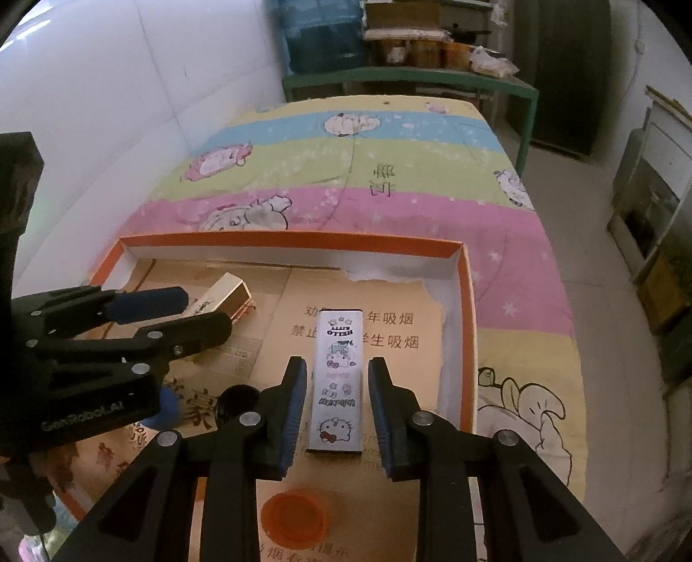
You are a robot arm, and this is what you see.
The distance of the silver case at pixel (337, 380) from point (460, 393) is about 0.059 m.
The depth of point (494, 446) is 0.062 m.
Out of the silver case at pixel (337, 380) and the orange-rimmed box at pixel (295, 240), the one further from the camera is the orange-rimmed box.
Between point (437, 458) and point (477, 156), the more distant from the lens is point (477, 156).
From the viewpoint of this photo, point (460, 393) is 0.113 m away.
In this image, the depth of point (468, 367) is roughly 0.112 m.
In this photo, of point (174, 220) and point (339, 511), the one closer to the camera is point (339, 511).
